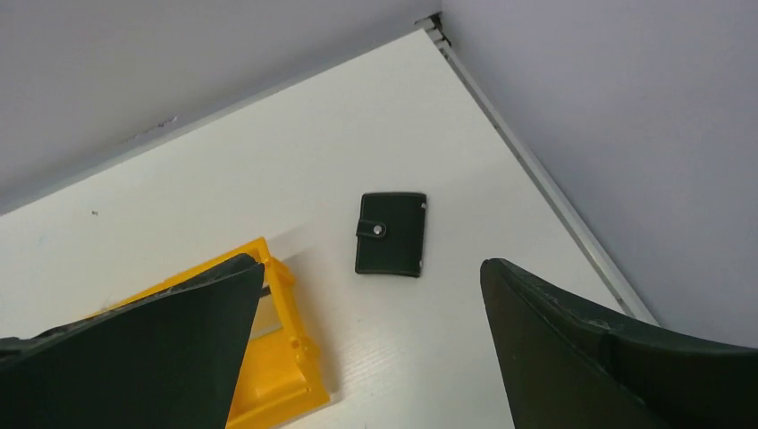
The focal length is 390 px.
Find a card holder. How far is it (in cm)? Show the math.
Pixel: (393, 210)
Edges: (387, 274), (393, 192)
Size in pixels = √((393 − 387)² + (274 − 192)²) = 82 px
True size ≈ 10.4 cm
Depth = focal length × true size / size in pixels = 390 × 10.4 / 82 = 49.5 cm
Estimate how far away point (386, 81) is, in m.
0.585
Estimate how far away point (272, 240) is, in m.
0.504
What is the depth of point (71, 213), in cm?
57.3
